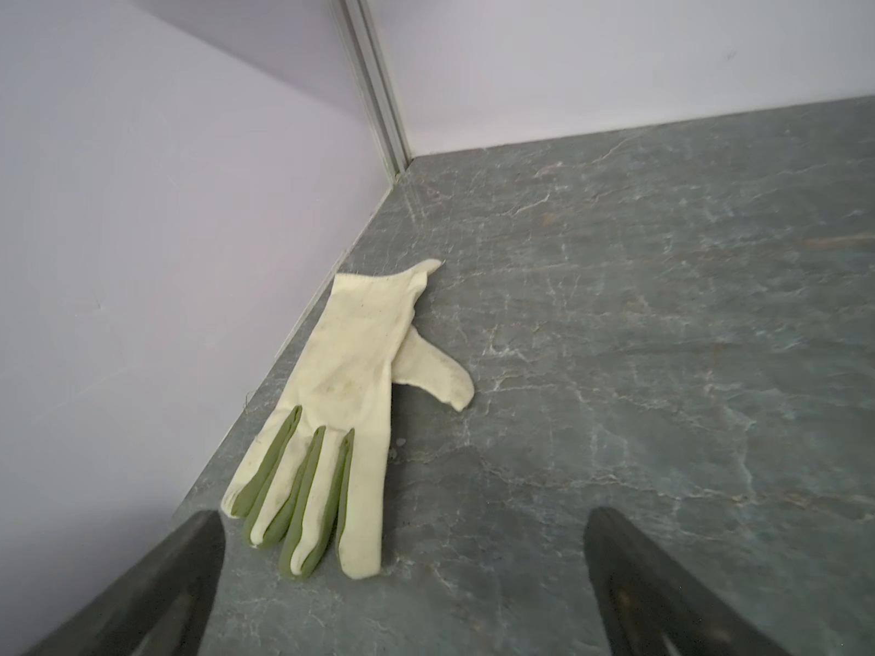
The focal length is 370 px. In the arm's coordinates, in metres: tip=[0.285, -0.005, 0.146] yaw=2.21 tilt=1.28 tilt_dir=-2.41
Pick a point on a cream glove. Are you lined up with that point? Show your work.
Cream glove: at (311, 472)
Where the gripper would land if it went straight down: (475, 630)
Offset right in the image ≈ -0.099 m
Offset up in the image ≈ 0.086 m
Image right, in the arm's axes = (cos(yaw), sin(yaw)) = (cos(2.21), sin(2.21)) = (-0.597, 0.803)
Image up, in the arm's axes = (-sin(yaw), cos(yaw)) = (-0.803, -0.597)
Move = offset right · image right + offset up · image up = -0.099 · (-0.597, 0.803) + 0.086 · (-0.803, -0.597) = (-0.010, -0.131) m
Goal = tip + move = (0.285, -0.005) + (-0.010, -0.131) = (0.275, -0.136) m
Distance to move = √((-0.010)² + (-0.131)²) = 0.131 m
Lined up (within 0.02 m)? 0.131 ≥ 0.02, so no
